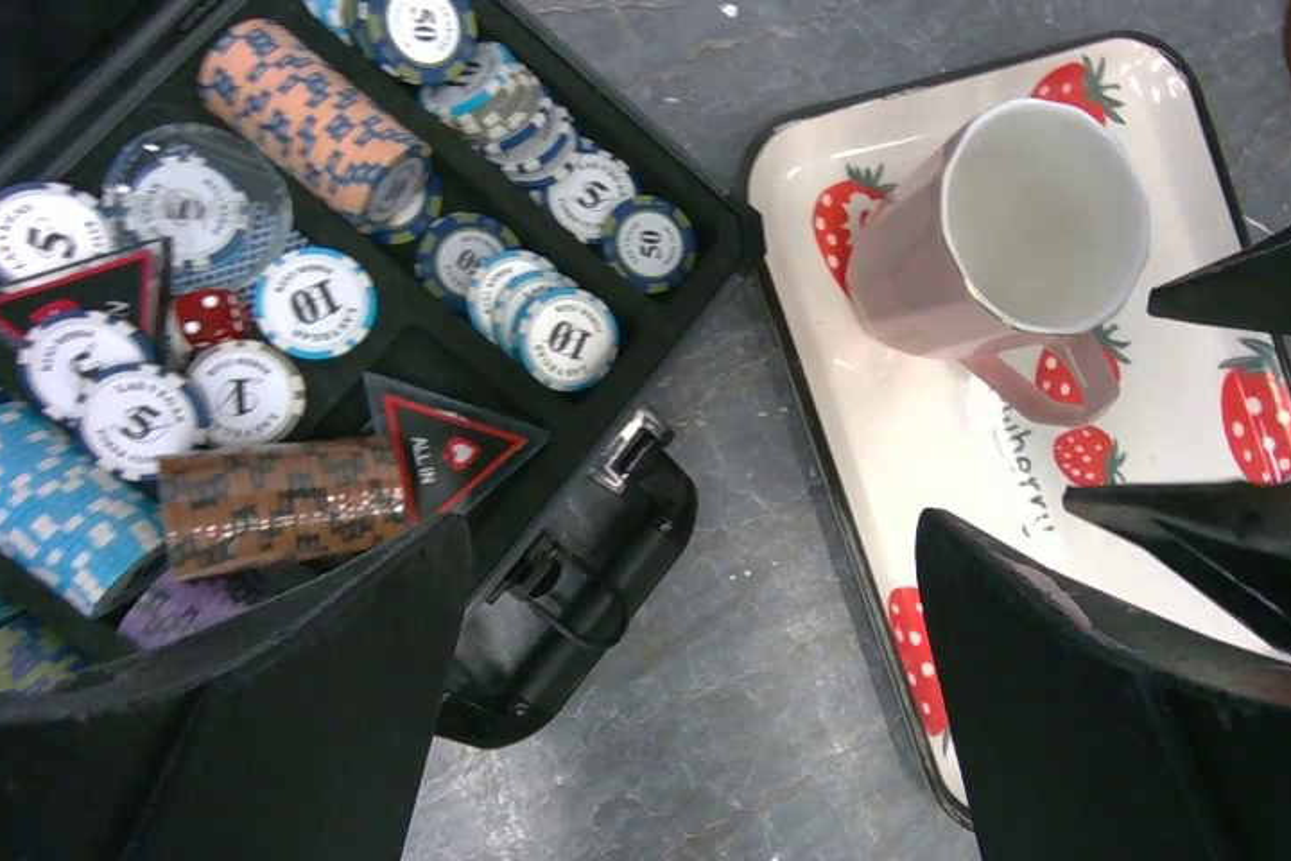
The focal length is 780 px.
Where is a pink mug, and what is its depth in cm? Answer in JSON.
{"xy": [1026, 223], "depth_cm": 28.4}
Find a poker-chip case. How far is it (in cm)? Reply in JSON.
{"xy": [578, 528], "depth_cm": 34.3}
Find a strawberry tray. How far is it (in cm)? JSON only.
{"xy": [922, 440], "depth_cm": 37.5}
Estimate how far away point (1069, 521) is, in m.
0.390
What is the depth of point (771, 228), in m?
0.359
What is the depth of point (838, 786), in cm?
36.1
